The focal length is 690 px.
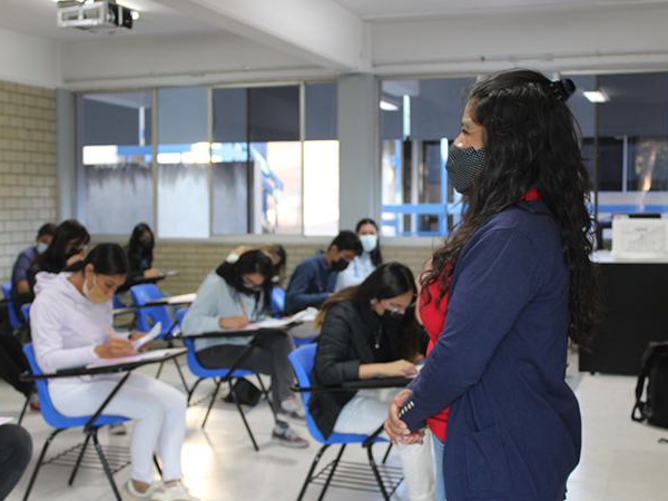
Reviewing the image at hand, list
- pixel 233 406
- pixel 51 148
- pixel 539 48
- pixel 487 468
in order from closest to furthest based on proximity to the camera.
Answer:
pixel 487 468 < pixel 233 406 < pixel 539 48 < pixel 51 148

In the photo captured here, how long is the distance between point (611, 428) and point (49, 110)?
25.0 ft

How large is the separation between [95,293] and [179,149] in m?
5.88

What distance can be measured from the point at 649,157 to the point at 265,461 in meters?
6.07

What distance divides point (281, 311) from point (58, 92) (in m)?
5.45

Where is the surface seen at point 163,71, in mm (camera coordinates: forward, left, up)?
(8632, 2146, 2244)

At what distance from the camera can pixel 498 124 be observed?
1.26 m

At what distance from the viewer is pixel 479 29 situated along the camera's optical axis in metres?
7.63

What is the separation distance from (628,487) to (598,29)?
5.52 meters

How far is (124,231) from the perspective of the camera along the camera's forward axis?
920cm

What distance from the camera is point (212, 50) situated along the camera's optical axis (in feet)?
27.7

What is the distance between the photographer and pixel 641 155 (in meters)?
7.80

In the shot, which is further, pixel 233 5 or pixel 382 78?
pixel 382 78

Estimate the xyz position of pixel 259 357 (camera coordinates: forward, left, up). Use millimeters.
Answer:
(4033, 434, -631)

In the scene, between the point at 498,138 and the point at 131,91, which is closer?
the point at 498,138

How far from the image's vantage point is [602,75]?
25.5 ft

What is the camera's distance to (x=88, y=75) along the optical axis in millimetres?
8854

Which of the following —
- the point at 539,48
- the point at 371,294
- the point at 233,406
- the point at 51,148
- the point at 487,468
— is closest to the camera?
the point at 487,468

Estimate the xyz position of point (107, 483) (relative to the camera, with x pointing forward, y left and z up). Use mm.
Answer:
(3357, 1106, -1139)

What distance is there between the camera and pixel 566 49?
743cm

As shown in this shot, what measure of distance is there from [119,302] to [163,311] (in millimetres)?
2168

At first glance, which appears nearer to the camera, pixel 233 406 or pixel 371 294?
pixel 371 294

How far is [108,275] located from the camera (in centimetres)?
320
